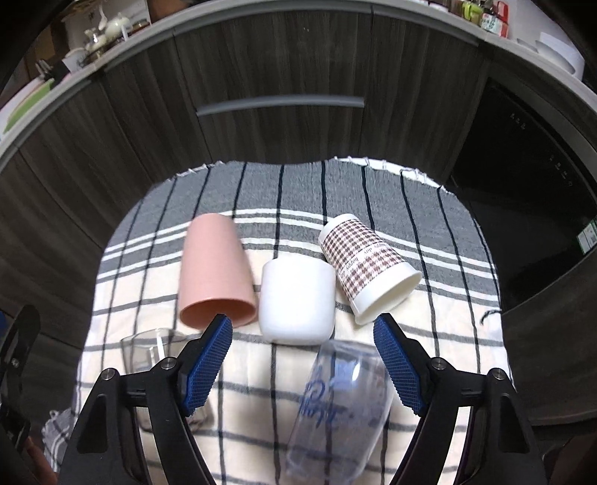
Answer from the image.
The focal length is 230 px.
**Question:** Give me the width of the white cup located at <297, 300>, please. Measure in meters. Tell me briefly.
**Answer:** To grasp the white cup located at <297, 300>, the gripper must open about 0.062 m.

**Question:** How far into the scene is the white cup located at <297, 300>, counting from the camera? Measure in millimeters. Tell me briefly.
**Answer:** From the lens, the white cup located at <297, 300> is about 174 mm away.

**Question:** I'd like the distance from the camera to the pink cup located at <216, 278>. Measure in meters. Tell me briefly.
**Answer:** Along the camera's viewing axis, the pink cup located at <216, 278> is 0.182 m out.

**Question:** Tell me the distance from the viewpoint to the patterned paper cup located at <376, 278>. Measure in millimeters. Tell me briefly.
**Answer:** The camera sees the patterned paper cup located at <376, 278> at a depth of 173 mm.

